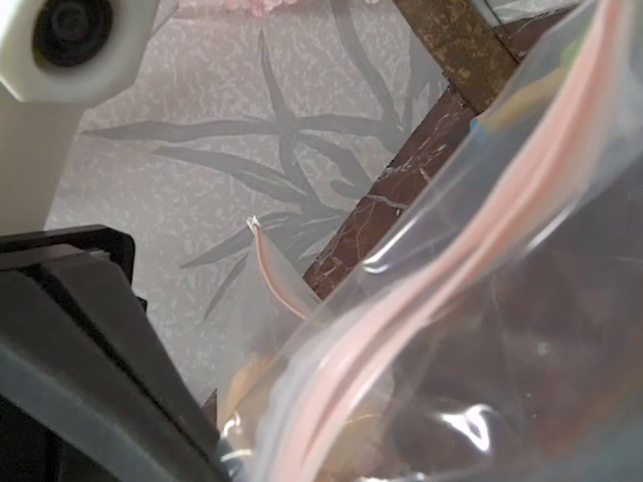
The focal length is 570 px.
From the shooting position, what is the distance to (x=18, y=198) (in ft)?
0.465

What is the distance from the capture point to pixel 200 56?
0.696 meters

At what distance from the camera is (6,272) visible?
121mm

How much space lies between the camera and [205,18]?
690mm

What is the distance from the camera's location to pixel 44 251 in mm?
138

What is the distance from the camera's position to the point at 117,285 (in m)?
0.135

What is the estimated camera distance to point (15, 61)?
102mm

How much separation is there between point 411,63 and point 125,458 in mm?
764

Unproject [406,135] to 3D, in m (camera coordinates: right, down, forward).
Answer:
(0.117, -0.142, 0.816)

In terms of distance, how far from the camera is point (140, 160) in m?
0.691

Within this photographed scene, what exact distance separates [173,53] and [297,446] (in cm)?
66.1

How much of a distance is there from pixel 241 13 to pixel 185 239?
27.8 centimetres

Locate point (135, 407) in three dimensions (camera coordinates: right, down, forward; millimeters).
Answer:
(-36, 30, 108)

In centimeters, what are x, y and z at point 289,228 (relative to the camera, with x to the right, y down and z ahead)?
(-4.7, -1.7, 77.5)

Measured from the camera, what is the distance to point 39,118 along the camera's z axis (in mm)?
130
